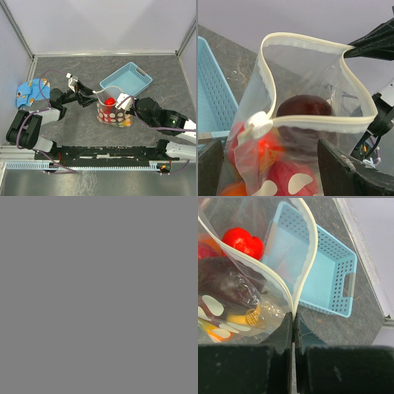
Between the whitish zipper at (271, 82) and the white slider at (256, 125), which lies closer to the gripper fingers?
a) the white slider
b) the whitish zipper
a
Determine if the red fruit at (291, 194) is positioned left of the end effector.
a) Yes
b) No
b
